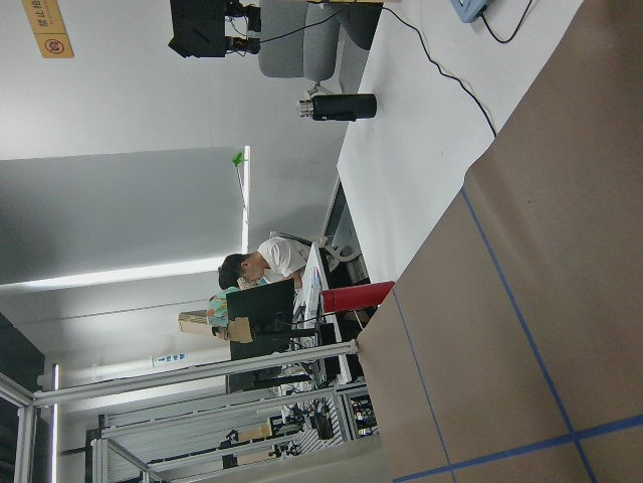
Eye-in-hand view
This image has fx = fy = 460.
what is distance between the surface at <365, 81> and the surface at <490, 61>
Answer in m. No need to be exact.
0.6 meters
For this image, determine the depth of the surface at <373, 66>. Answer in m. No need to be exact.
1.3 meters
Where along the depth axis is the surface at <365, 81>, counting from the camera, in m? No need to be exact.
1.4 meters
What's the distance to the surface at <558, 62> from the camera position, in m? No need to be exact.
0.5 meters
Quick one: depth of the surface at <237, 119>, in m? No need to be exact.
3.1 meters
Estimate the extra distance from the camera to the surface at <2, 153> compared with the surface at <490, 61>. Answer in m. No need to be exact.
2.0 meters
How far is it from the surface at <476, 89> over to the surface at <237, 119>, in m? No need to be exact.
2.4 meters
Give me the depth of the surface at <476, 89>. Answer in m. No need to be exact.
0.9 meters
